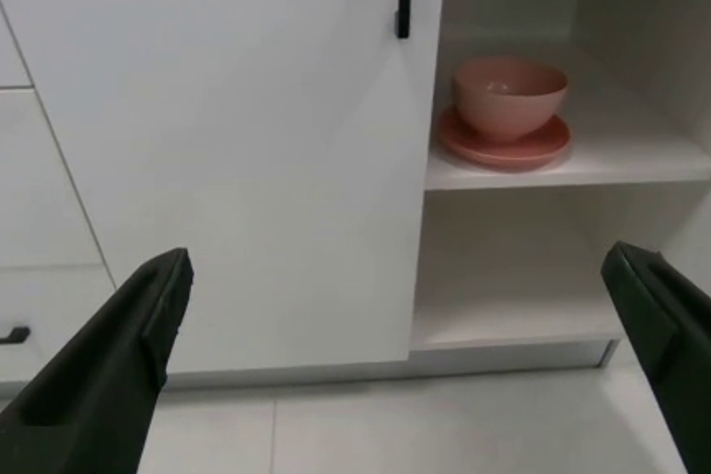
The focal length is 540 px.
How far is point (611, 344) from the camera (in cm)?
91.6
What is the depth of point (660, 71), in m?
0.768
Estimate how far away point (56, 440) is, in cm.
7.6
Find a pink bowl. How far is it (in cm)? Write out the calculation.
Location: (502, 111)
Edge pixels: (455, 98), (562, 98)
Size in the image = 562 - 455 = 107 px
True size ≈ 12.7 cm
Depth = focal length · true size / size in the image = 540 · 12.7 / 107 = 64.1 cm
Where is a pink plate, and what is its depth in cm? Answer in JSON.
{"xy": [539, 148], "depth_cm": 67.2}
